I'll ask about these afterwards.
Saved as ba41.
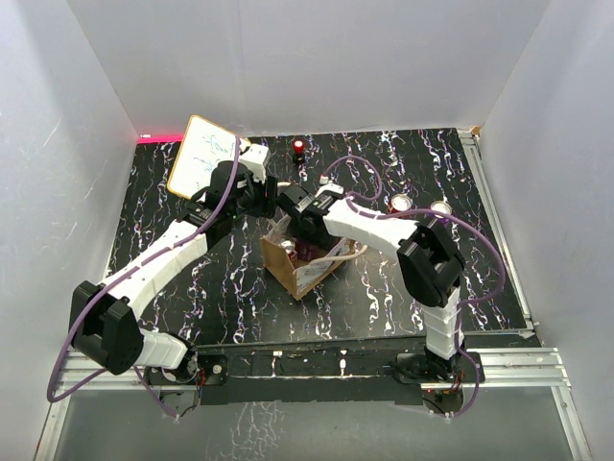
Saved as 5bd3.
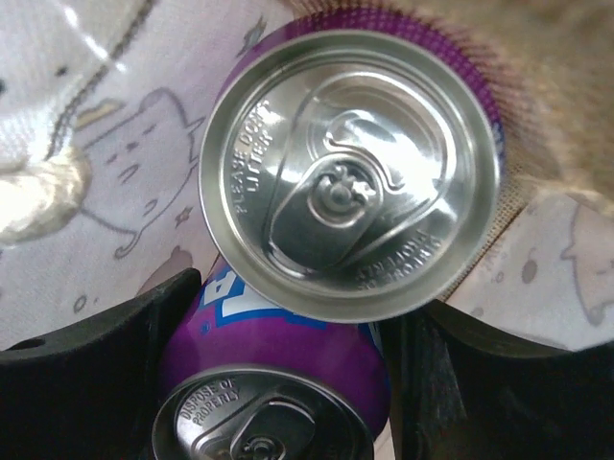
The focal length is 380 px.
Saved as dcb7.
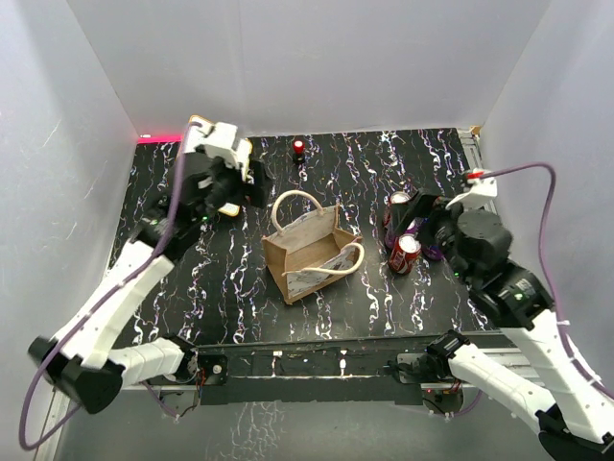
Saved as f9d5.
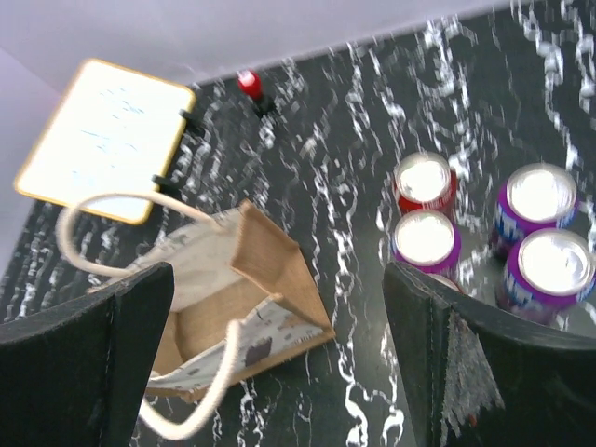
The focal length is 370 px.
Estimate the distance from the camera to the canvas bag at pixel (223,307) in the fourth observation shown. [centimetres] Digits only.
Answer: 51.9
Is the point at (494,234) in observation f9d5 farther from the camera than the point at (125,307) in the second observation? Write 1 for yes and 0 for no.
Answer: 1
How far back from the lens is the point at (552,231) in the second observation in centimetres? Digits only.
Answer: 13.9
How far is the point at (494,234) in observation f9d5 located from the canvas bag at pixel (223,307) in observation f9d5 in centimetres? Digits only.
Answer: 35.8
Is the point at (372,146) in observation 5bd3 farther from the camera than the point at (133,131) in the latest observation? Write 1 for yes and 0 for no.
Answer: 0
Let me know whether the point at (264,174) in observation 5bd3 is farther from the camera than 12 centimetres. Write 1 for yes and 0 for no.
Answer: 0
